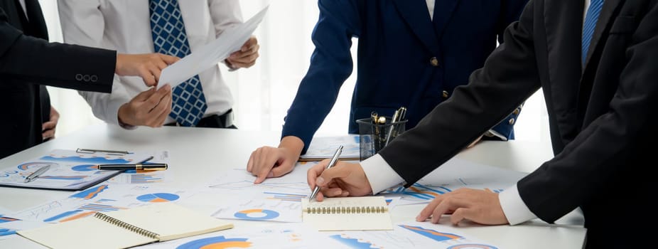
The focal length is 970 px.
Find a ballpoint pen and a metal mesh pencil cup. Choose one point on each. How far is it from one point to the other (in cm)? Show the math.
Ballpoint pen: pixel (133, 166), depth ≈ 180.7 cm
Metal mesh pencil cup: pixel (377, 135), depth ≈ 181.3 cm
Offset across the image ≈ 46.0 cm
Depth offset = 181.3 − 180.7 = 0.6 cm
Total distance = √(offset across the image² + depth offset²) = √(46.0² + 0.6²) = 46.0 cm
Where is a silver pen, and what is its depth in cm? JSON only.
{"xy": [328, 166], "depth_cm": 167.4}
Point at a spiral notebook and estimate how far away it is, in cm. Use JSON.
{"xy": [347, 213], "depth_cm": 153.3}
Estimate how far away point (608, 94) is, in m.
1.474
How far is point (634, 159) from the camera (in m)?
1.426
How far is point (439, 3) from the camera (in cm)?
201.2
